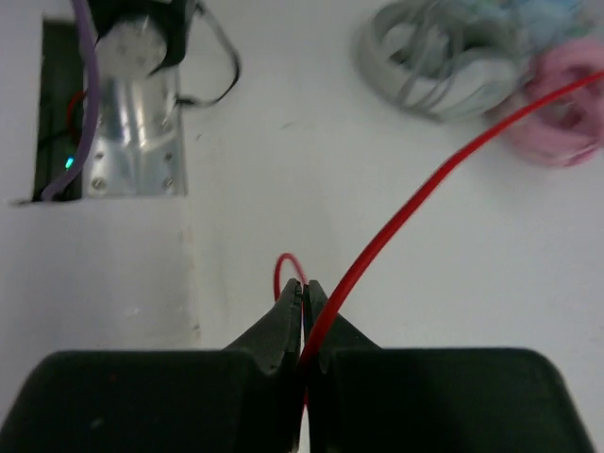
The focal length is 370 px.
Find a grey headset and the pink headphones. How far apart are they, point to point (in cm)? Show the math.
Grey headset: at (458, 65), depth ≈ 43.8 cm
Pink headphones: at (554, 137), depth ≈ 50.8 cm
Difference across the image ≈ 17.6 cm
Depth difference = 50.8 − 43.8 = 7.0 cm
Total distance = √(difference across the image² + depth difference²) = √(17.6² + 7.0²) = 18.9 cm
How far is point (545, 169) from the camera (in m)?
0.555
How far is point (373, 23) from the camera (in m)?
0.468
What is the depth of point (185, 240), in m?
0.340
